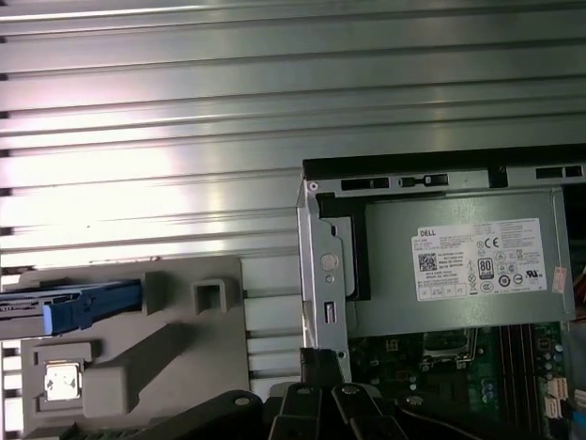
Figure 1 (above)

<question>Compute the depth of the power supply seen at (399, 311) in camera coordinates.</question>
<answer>Approximately 21.3 centimetres</answer>
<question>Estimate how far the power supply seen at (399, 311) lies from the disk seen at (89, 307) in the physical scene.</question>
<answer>Approximately 19.7 centimetres</answer>
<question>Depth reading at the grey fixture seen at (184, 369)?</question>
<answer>Approximately 35.9 centimetres</answer>
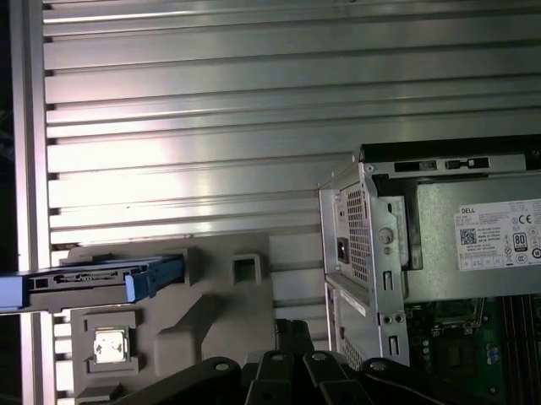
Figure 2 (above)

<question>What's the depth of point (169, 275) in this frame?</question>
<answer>Approximately 28.2 centimetres</answer>
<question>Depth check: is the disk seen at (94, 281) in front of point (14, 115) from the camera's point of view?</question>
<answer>Yes</answer>
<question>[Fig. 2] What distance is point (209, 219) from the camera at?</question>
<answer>Approximately 37.3 centimetres</answer>
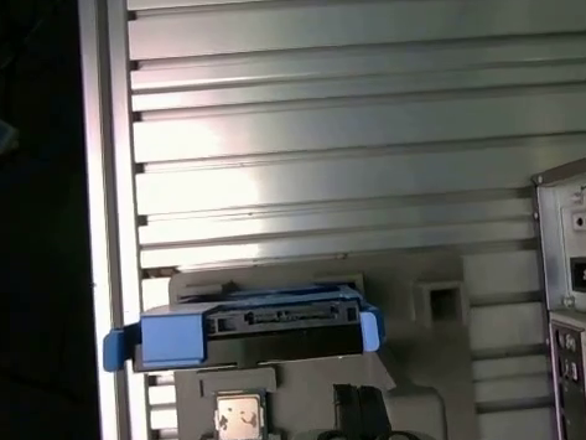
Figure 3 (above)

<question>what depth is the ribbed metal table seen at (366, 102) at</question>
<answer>Approximately 37.4 centimetres</answer>
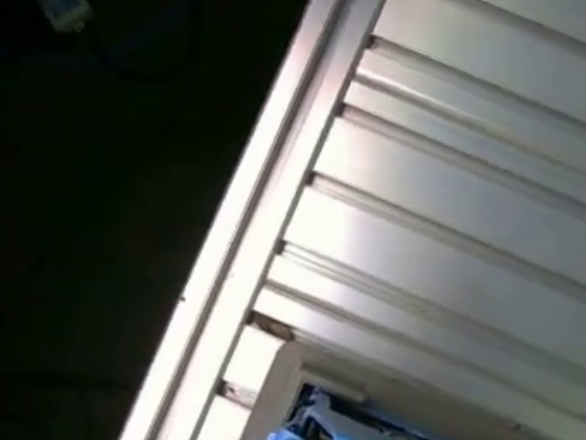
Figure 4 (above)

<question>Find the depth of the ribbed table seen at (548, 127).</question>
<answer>Approximately 35.9 centimetres</answer>
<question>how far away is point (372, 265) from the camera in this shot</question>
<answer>Approximately 35.5 centimetres</answer>
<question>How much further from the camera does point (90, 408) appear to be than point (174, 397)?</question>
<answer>Approximately 82.6 centimetres</answer>
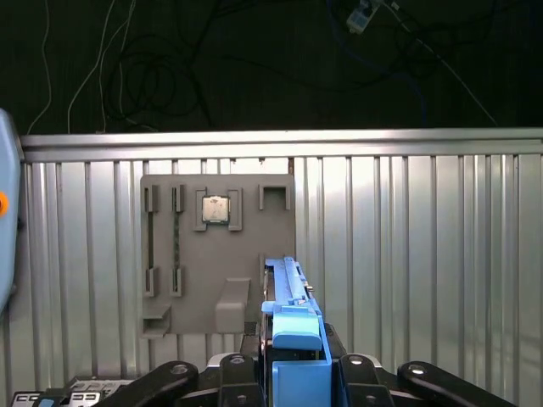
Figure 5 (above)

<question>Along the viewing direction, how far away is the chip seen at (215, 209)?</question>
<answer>Approximately 44.3 centimetres</answer>
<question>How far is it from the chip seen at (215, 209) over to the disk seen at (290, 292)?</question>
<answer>Approximately 28.9 centimetres</answer>
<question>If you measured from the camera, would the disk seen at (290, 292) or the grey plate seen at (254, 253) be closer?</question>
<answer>The disk</answer>
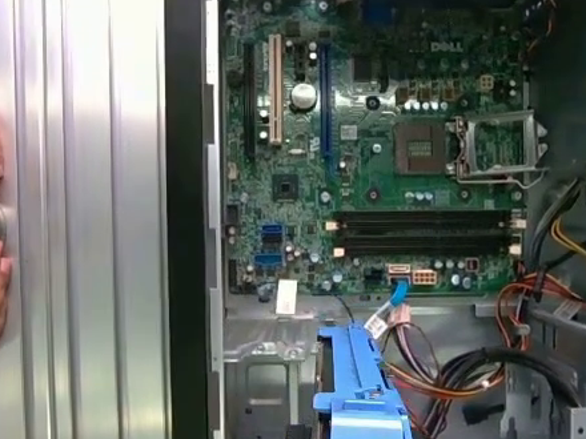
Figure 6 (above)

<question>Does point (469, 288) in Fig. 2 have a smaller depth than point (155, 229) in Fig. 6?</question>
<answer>Yes</answer>
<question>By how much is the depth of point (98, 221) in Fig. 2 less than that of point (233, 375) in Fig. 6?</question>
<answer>7.1 centimetres</answer>
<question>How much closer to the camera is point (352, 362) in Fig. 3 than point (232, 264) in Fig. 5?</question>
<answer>10.1 centimetres</answer>
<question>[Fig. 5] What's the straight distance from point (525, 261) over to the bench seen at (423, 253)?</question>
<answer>Approximately 15.1 centimetres</answer>
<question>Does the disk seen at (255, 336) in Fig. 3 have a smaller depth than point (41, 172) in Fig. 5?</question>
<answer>Yes</answer>
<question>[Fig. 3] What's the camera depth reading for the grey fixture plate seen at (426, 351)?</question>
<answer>Approximately 35.6 centimetres</answer>
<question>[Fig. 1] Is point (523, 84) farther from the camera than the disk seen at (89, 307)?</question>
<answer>Yes</answer>
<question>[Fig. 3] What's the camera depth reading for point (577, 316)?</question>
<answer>Approximately 31.3 centimetres</answer>
